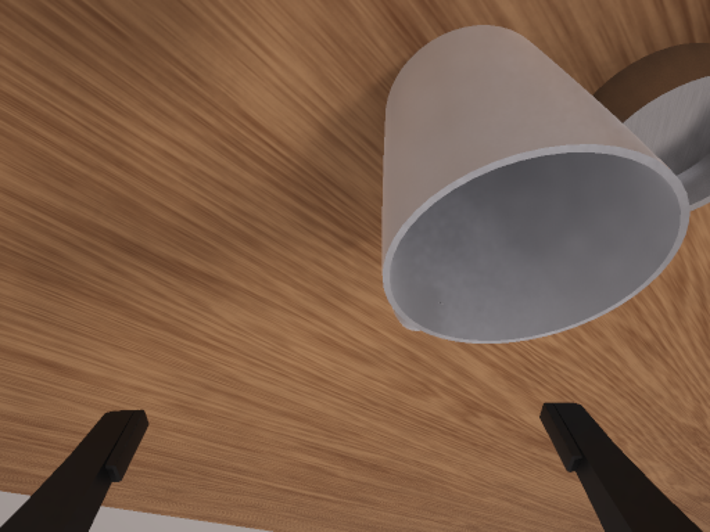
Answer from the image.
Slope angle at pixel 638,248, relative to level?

87°

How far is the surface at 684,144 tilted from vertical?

90°

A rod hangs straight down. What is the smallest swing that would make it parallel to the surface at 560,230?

5°

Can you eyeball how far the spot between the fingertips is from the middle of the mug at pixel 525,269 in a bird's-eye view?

5.5 cm

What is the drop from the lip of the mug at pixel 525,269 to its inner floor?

8.9 cm

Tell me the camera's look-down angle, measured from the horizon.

41°

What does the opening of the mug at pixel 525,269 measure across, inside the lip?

8.1 cm

